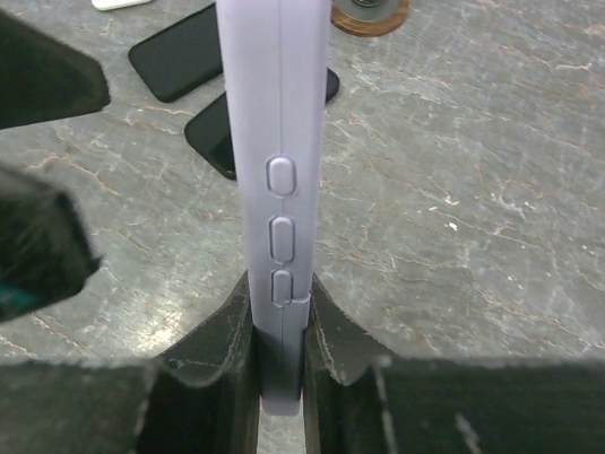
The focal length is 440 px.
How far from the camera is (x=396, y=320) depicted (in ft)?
1.202

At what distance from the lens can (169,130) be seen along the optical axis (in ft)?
1.356

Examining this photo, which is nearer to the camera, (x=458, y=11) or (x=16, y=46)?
(x=16, y=46)

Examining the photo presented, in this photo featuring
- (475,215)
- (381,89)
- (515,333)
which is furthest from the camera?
(381,89)

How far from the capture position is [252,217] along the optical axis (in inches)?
3.03

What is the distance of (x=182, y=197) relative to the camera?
392 mm

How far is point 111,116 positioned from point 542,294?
42.1 cm

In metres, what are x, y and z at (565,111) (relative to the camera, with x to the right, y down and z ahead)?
(0.262, -0.115, 0.443)

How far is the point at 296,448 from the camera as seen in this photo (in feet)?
1.085

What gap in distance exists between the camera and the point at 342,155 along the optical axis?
16.29 inches

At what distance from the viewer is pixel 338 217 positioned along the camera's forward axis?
0.393 meters

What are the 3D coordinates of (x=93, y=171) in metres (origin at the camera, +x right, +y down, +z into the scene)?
(-0.192, -0.051, 0.396)

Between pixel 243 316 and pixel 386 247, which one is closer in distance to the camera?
pixel 243 316

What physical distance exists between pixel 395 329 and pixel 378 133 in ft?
0.599

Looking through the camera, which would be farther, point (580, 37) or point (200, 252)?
point (580, 37)

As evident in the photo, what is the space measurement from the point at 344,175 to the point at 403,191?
5.5 centimetres

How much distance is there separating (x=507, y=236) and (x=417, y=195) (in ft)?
0.279

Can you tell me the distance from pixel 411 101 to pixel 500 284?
192 mm

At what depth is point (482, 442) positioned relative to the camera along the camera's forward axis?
0.102 ft

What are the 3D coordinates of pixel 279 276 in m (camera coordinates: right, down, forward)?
(-0.005, 0.010, 0.088)

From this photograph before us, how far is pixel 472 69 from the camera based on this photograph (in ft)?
1.491

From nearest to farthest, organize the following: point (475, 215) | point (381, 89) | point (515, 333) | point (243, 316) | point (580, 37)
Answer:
1. point (243, 316)
2. point (515, 333)
3. point (475, 215)
4. point (381, 89)
5. point (580, 37)

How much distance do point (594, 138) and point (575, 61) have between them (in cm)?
9.2
